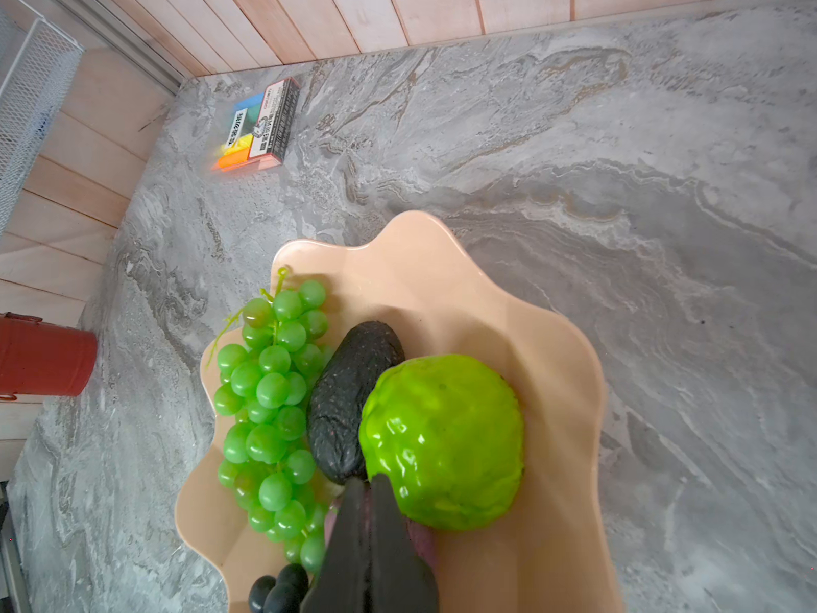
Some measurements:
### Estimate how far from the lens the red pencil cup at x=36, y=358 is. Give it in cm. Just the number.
45.4

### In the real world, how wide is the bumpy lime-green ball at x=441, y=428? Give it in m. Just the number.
0.071

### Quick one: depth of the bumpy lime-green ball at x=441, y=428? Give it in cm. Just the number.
13.9

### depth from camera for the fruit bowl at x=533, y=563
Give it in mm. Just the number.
147

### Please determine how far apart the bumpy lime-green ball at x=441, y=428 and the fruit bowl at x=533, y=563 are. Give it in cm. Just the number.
7.1

